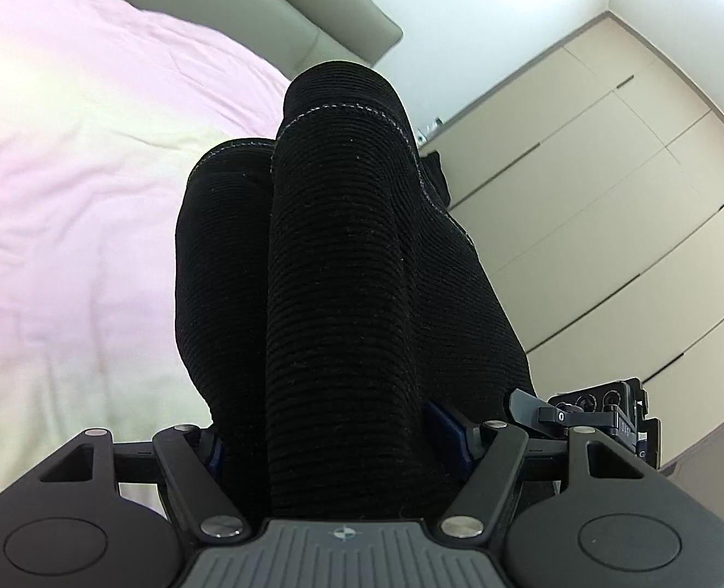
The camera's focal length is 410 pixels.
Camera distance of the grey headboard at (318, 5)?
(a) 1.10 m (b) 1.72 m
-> (a) 1.10 m
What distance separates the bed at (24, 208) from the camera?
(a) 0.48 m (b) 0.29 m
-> (b) 0.29 m
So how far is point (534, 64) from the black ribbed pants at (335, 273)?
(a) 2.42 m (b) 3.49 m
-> (a) 2.42 m
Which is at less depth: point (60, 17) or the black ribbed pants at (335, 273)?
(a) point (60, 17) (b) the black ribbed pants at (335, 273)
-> (b) the black ribbed pants at (335, 273)
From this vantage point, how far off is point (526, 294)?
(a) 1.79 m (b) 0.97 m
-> (a) 1.79 m
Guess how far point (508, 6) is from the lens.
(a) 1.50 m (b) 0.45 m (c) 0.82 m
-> (a) 1.50 m
